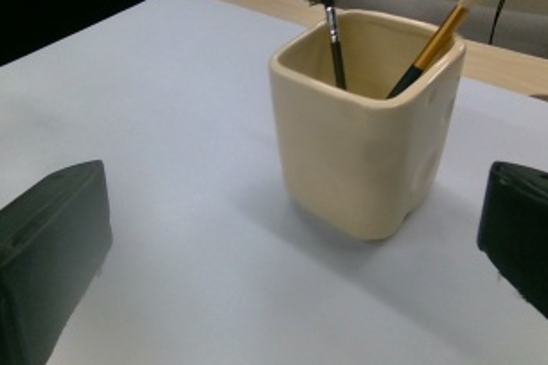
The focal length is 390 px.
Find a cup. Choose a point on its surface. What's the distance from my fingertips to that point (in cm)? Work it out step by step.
Where the fingertips would meet: pixel (288, 171), depth ≈ 11.2 cm
Cup: pixel (360, 141), depth ≈ 18.4 cm
Forward = object depth - fingertip depth = 18.4 - 11.2 = 7.2 cm
Right of the fingertips ≈ 3.9 cm
Down from the fingertips ≈ -1.0 cm
Distance = sqrt(forward^2 + right^2 + down^2) = sqrt(7.2^2 + 3.9^2 + (-1.0)^2) = 8.2 cm
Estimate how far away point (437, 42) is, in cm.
20.1
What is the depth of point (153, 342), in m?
0.217
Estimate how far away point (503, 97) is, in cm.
32.6
